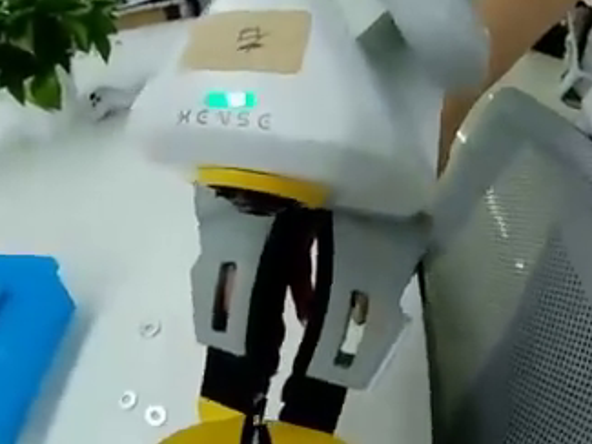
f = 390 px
Out of the spot at (57,80) and the spot at (407,361), which one is the farther away?
Answer:
The spot at (57,80).
Tell me if the spot at (458,383) is farther away than the spot at (19,119).
Answer:
No.
What's the as-the-crow-flies distance from the spot at (265,48) to the spot at (458,383)?
Answer:
25.9 cm.
Which of the spot at (265,48) and the spot at (226,443) is at the greater distance from the camera?
Answer:
The spot at (226,443).
Kindly provide the distance between the spot at (226,443) and the spot at (13,288).
Answer:
34.3 cm.
Need depth of the spot at (13,288) from the camera.
Answer:
30.7 cm.
